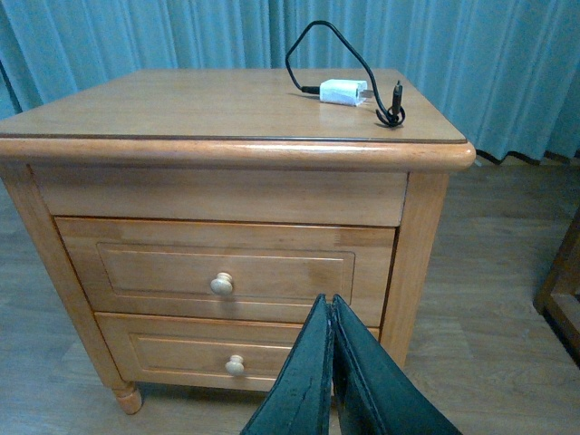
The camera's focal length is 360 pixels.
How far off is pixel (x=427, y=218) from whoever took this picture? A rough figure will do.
350 mm
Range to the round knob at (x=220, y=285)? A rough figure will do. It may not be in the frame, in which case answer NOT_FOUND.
397 mm
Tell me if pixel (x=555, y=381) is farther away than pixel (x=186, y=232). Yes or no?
yes
